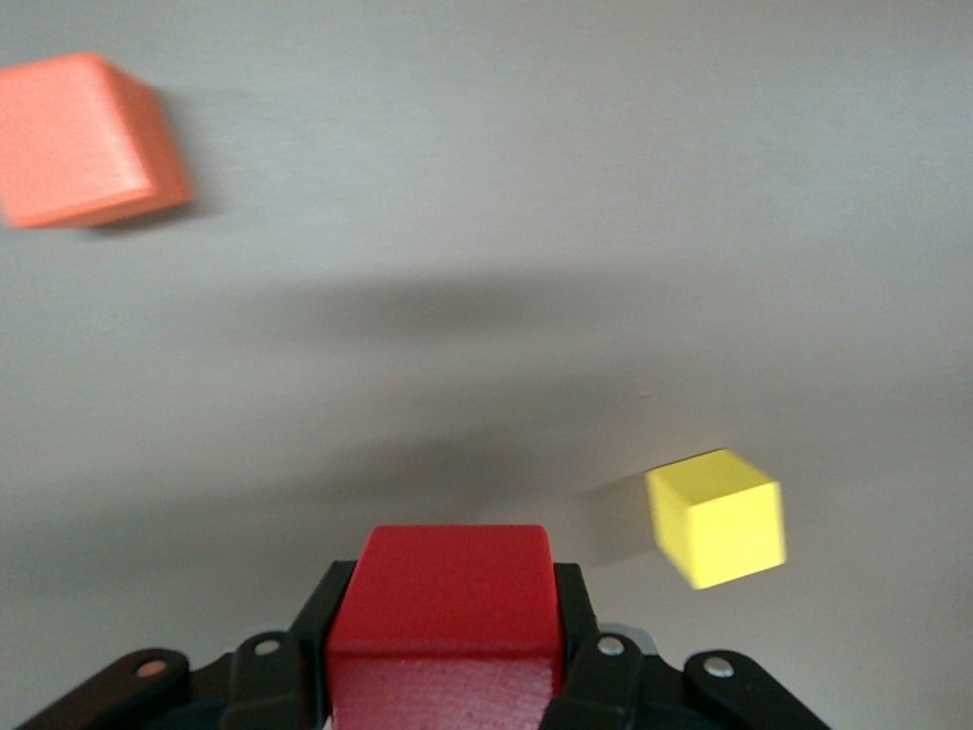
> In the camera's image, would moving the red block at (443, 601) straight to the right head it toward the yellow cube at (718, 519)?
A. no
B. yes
B.
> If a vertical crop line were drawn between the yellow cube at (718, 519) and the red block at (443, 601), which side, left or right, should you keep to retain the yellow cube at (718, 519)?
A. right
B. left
A.
